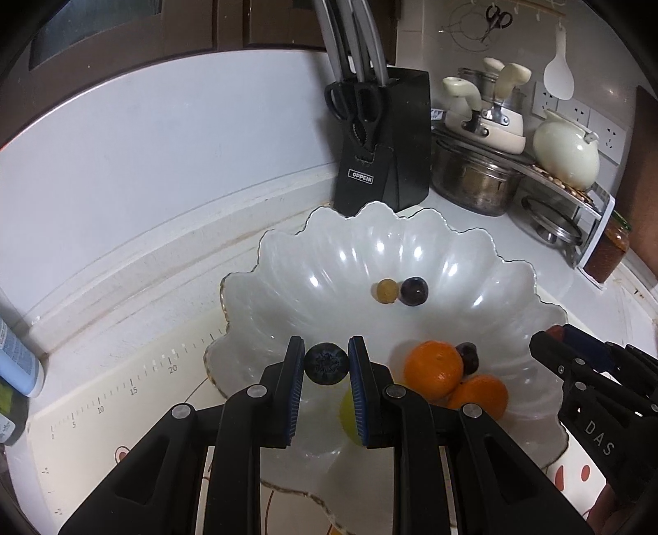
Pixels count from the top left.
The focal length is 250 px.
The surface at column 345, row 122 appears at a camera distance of 0.27 meters.
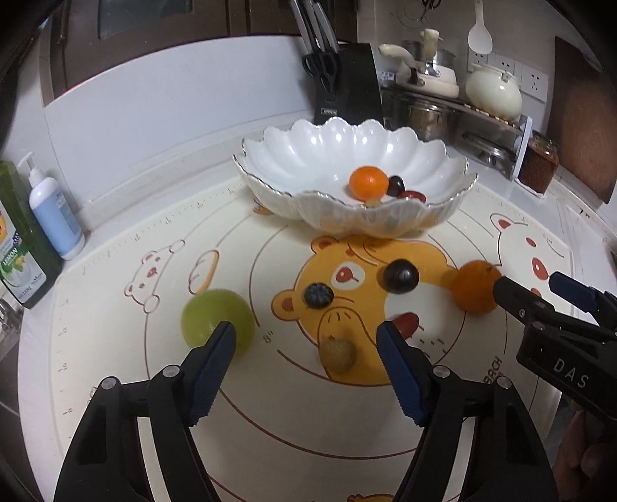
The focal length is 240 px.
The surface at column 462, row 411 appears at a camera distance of 0.05 meters.
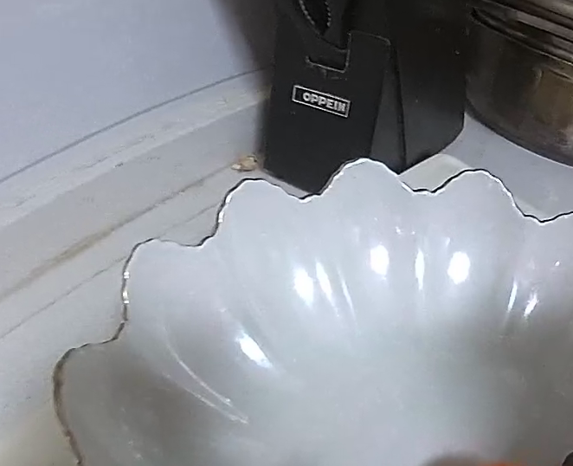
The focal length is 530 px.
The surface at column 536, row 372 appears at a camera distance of 0.24 meters.
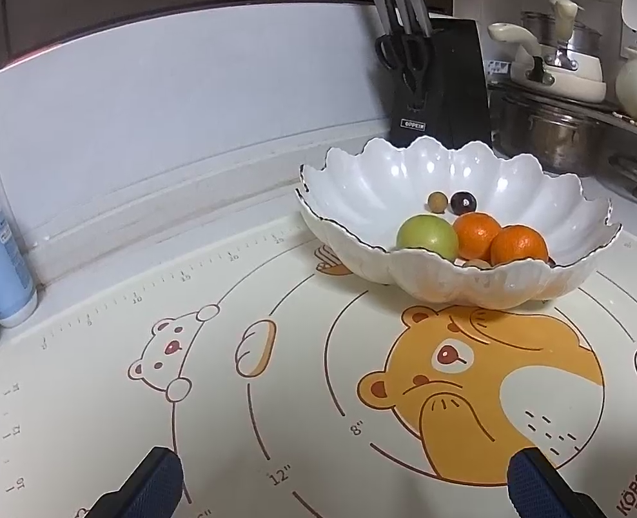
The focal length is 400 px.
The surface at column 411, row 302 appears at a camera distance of 0.29 meters.
